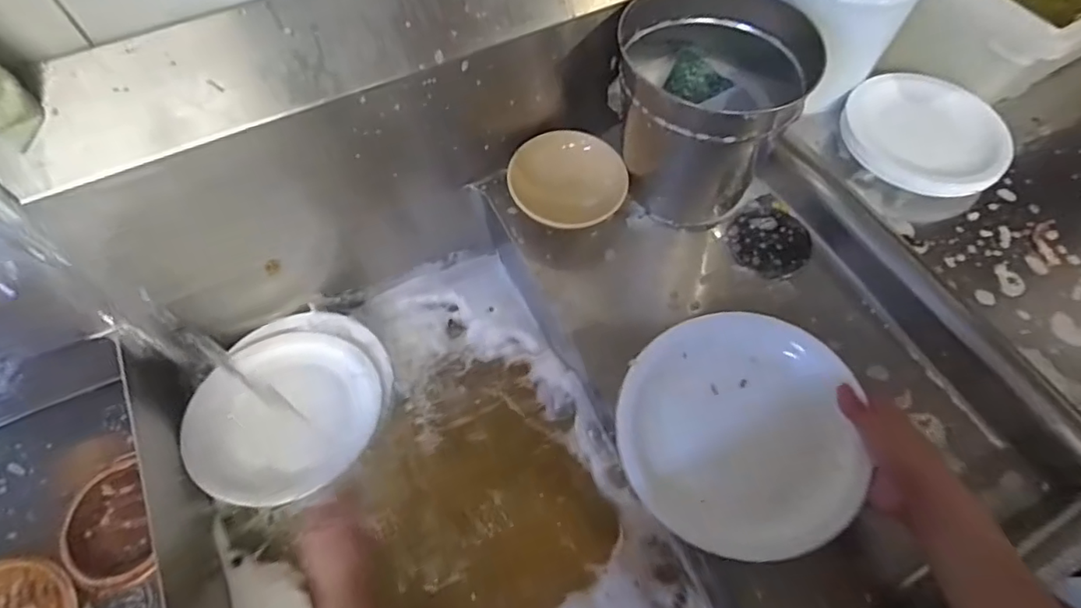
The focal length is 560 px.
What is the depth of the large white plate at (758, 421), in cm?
54.2
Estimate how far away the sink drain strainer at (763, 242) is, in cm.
68.1
